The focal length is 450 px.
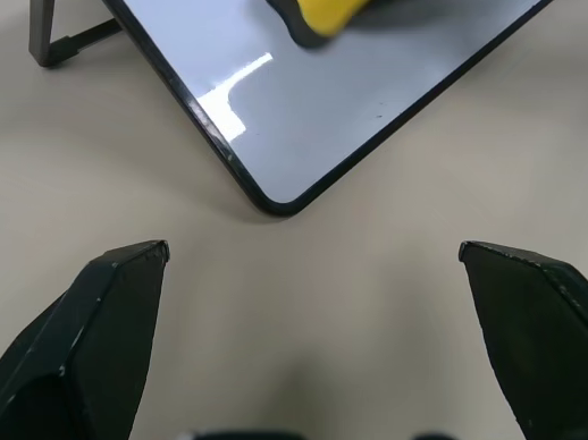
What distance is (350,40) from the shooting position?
7.45 inches

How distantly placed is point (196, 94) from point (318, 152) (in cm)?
5.1

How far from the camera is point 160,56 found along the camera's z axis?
0.156 metres

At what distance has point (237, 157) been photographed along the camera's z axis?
0.161m

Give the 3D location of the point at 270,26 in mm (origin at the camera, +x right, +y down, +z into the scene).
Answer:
(-9, -76, 175)

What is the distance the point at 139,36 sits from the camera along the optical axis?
153mm

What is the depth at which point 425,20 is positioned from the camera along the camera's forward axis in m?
0.209

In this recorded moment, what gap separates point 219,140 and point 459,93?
12.1 cm

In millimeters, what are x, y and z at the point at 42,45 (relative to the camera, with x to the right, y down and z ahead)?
(-112, -78, 193)

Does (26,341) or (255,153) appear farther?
(255,153)

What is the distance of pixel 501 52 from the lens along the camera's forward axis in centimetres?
23.2

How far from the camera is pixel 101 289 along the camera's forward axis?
68 mm

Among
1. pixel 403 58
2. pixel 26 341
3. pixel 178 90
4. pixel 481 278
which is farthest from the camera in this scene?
pixel 403 58

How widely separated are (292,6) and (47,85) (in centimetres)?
12.3

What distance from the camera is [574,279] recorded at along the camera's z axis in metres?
0.073

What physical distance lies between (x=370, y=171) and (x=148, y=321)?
12.0 cm

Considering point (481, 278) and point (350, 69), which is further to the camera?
point (350, 69)

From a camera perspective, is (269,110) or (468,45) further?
(468,45)

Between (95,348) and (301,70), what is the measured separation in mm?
142

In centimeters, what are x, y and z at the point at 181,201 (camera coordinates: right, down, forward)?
(-4.4, -0.7, 17.2)

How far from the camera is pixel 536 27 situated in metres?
0.246

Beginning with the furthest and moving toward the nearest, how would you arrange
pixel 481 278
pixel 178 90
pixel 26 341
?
pixel 178 90, pixel 481 278, pixel 26 341

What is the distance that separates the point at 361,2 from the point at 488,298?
0.132m
